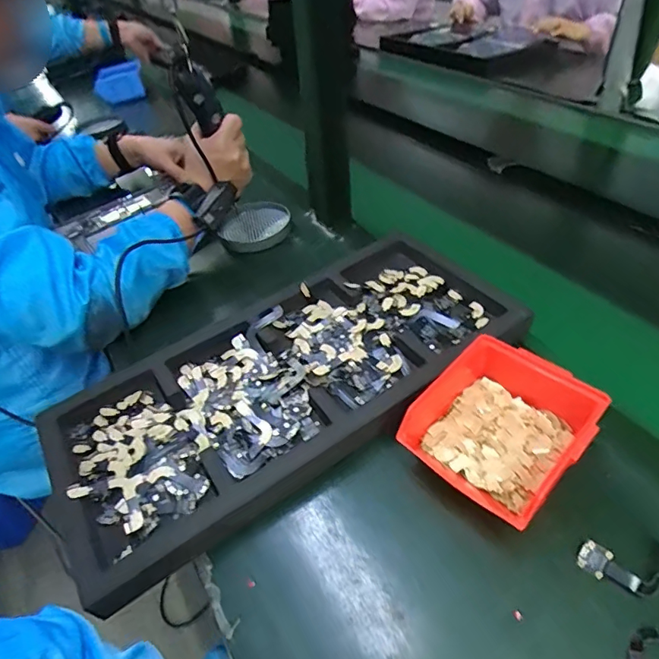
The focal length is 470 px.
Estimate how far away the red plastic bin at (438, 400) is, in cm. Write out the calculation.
Opposite edges: (439, 375), (569, 469)
Real span ≈ 13.9 cm
Span in the image = √((569 - 439)² + (469 - 375)²) = 160 px
Distance = focal length × real span / span in the image = 470 × 13.9 / 160 = 40.8 cm
